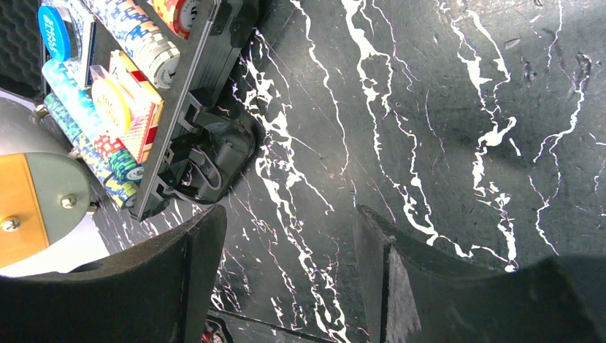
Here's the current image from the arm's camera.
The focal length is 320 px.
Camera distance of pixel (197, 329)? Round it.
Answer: 0.11 m.
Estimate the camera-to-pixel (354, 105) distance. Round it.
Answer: 0.23 m.
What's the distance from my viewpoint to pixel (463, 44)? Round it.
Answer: 0.18 m.
